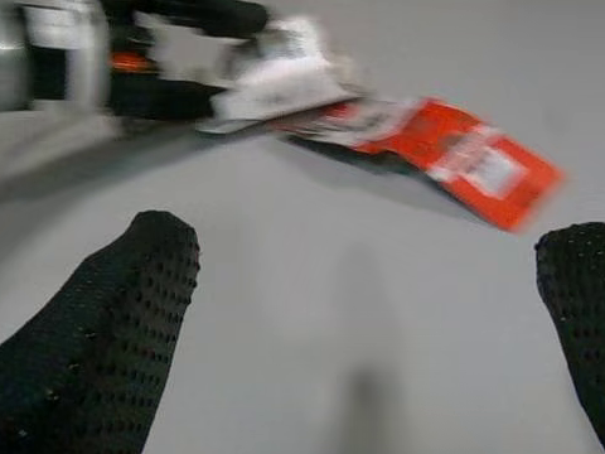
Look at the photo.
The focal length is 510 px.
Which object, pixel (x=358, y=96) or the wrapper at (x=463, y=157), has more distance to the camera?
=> Pixel (x=358, y=96).
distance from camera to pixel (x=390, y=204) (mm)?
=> About 245 millimeters.
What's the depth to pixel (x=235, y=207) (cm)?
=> About 25.9 centimeters.
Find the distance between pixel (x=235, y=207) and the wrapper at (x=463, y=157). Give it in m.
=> About 0.117 meters.
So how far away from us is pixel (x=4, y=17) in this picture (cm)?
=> About 24.8 centimeters.
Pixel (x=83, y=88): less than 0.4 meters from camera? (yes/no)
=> Yes.
